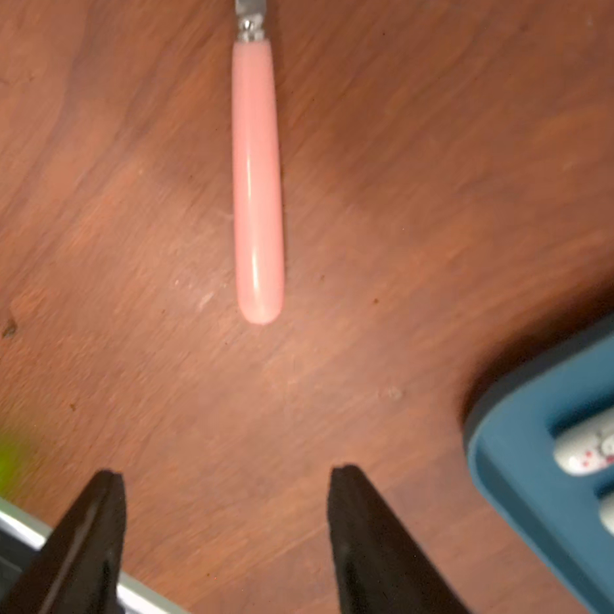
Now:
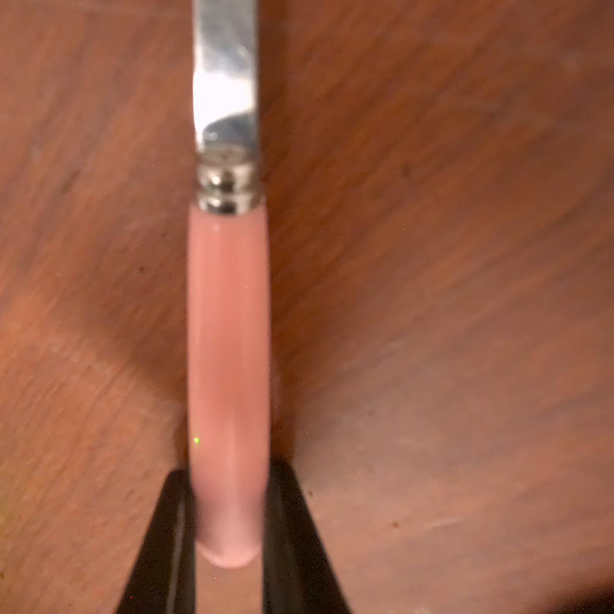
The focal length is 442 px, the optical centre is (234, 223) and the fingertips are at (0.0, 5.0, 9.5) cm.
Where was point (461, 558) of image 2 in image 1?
[418, 328]
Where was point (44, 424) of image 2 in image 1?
[148, 231]
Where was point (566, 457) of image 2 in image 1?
[472, 228]
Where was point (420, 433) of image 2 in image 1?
[390, 215]
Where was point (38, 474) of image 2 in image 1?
[132, 283]
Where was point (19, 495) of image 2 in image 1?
[111, 309]
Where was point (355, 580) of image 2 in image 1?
[349, 364]
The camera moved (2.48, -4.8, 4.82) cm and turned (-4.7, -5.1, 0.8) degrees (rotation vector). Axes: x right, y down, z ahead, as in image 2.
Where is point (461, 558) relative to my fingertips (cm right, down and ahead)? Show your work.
Match in image 1: (418, 328)
Lens distortion: small
Without the rotation = (418, 328) rotated by (4.7, 5.1, -0.8) degrees = (464, 291)
Disparity in y = 291 - 558 = -267 px
Pixels from centre = 291 - 223 = 68 px
Depth = (focal length * move down - pixels from centre * move ahead) / disparity = (442 * (-4.8) - 68 * 4.82) / (-267) = (-2121.6 - 327.76) / (-267) = -2449.36 / (-267) = 9.2 cm
Right of the camera ≈ 4.7 cm
Down from the camera ≈ 6.5 cm
Offset = (right, down, depth) - fingertips = (4.7, 6.5, 9.2) - (0.0, 5.0, 9.5) = (4.7, 1.5, -0.3) cm
Would the fingertips close on that exact spot? maybe
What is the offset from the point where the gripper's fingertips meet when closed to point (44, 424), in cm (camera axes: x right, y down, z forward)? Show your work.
Match in image 1: (148, 231)
Lens distortion: small
Without the rotation = (148, 231) rotated by (4.7, 5.1, -0.8) degrees = (188, 196)
Disparity in y = 196 - 424 = -228 px
Pixels from centre = 196 - 223 = -27 px
Depth = (focal length * move down - pixels from centre * move ahead) / disparity = (442 * (-4.8) - (-27) * 4.82) / (-228) = (-2121.6 - (-130.14)) / (-228) = -1991.46 / (-228) = 8.7 cm
Right of the camera ≈ -3.8 cm
Down from the camera ≈ 3.7 cm
Offset = (right, down, depth) - fingertips = (-3.8, 3.7, 8.7) - (0.0, 5.0, 9.5) = (-3.8, -1.3, -0.8) cm
Would the fingertips close on that exact spot? maybe
